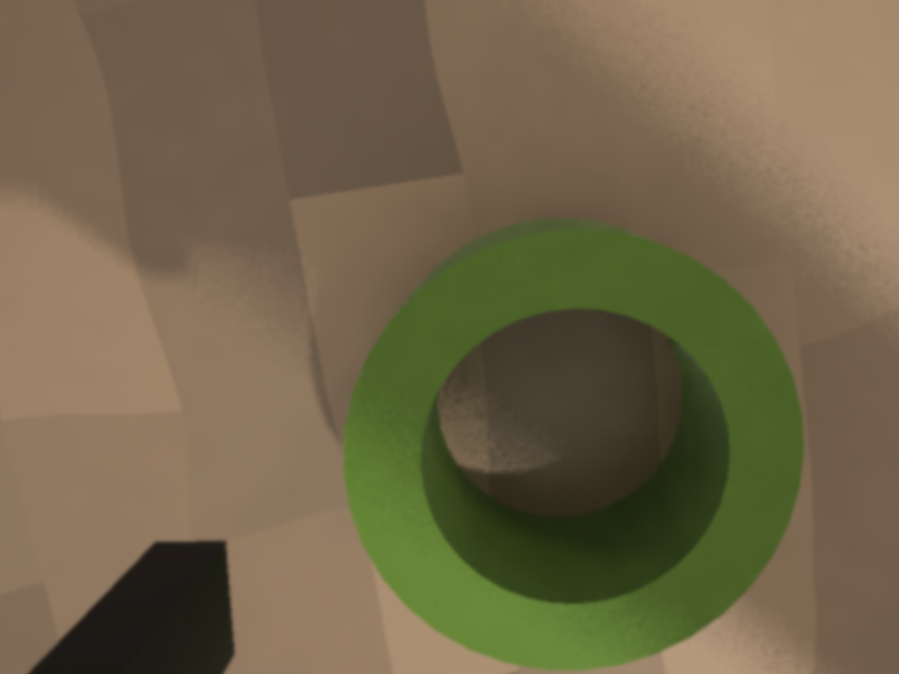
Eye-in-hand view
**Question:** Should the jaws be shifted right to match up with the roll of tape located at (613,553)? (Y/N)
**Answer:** Y

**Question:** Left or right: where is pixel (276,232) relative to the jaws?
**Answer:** left

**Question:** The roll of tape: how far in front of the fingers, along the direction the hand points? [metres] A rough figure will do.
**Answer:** ~0.09 meters

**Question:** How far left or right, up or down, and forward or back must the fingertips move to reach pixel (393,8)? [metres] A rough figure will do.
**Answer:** left by 0.04 meters; up by 0.11 meters; forward by 0.11 meters

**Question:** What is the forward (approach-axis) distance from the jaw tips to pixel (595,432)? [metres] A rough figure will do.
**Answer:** ~0.11 meters

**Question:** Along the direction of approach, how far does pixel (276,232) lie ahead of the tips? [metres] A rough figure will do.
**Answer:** ~0.11 meters

